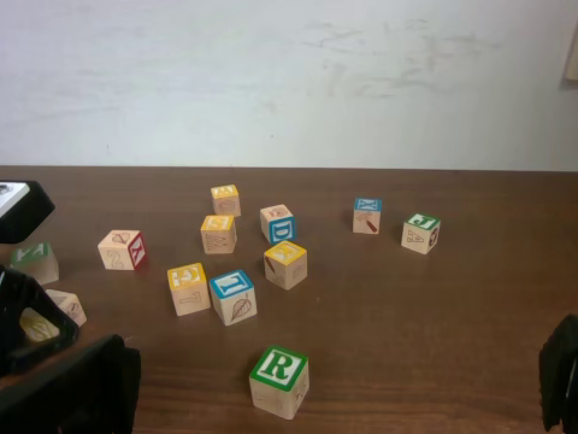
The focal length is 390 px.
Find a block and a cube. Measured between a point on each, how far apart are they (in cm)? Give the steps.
Block: at (279, 377), depth ≈ 25.2 cm
Cube: at (284, 258), depth ≈ 36.4 cm
Gap in the image plane ≈ 6.5 cm
Depth gap = 36.4 - 25.2 = 11.2 cm
Distance = √(gap in the image plane² + depth gap²) = √(6.5² + 11.2²) = 12.9 cm
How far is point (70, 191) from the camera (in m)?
0.556
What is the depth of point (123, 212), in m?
0.504
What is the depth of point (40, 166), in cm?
63.0
